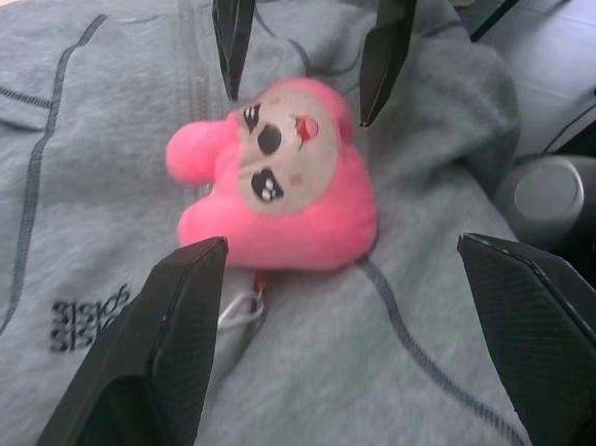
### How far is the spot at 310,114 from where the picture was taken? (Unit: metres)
0.182 m.

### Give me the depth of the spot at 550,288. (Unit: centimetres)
6.9 cm.

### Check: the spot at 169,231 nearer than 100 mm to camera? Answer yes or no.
No.

